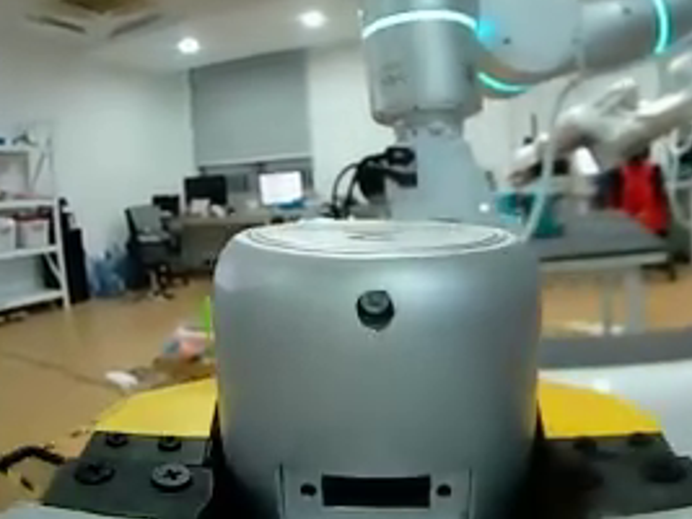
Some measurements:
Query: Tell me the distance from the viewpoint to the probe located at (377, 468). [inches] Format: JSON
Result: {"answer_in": 2.9}
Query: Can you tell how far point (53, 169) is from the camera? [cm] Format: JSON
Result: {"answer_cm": 457.1}
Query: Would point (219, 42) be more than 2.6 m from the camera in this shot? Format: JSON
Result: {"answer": true}
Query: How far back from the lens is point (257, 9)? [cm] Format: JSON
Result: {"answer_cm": 432.6}
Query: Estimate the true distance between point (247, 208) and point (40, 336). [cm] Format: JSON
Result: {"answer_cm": 243.2}
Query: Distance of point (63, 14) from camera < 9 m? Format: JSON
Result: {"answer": true}
